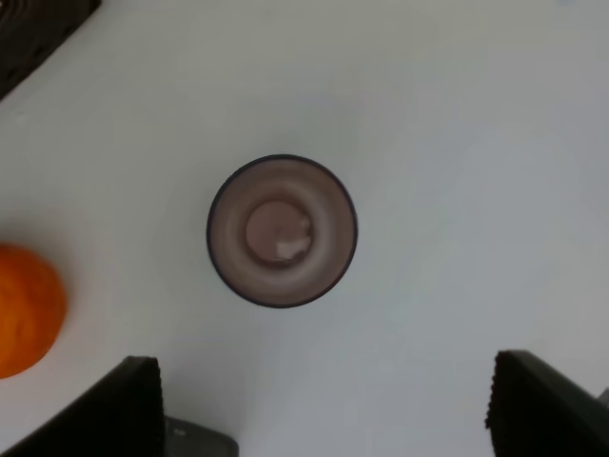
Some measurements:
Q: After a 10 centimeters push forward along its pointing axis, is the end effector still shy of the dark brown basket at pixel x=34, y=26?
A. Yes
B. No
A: A
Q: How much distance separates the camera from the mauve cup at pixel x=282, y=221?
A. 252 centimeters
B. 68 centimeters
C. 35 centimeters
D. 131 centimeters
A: C
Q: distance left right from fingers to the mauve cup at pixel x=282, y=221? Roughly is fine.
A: Left 2 centimeters
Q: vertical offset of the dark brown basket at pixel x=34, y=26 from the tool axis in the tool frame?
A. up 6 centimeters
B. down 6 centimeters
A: A
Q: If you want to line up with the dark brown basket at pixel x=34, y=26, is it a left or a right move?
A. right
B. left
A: B
